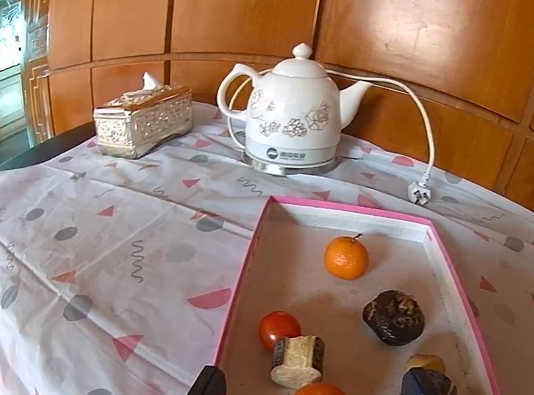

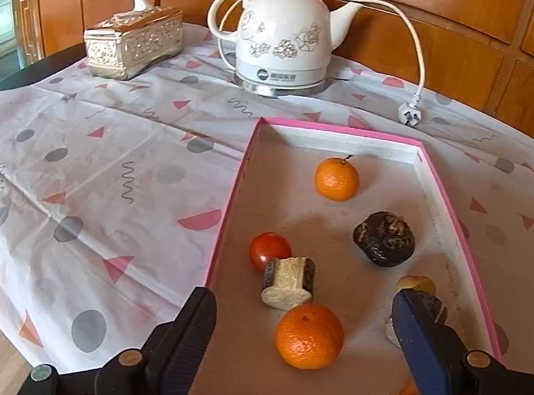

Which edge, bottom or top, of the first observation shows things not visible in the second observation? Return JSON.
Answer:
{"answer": "top"}
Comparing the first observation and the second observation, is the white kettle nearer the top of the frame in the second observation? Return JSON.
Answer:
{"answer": "yes"}
